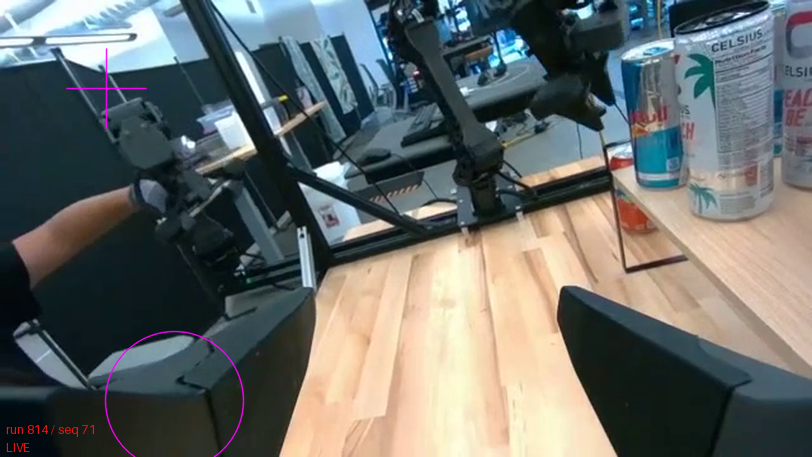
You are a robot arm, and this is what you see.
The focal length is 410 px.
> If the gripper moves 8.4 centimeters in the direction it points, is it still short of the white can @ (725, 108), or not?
yes
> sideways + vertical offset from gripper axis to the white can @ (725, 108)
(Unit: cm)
right: 22.1 centimeters and up: 3.6 centimeters
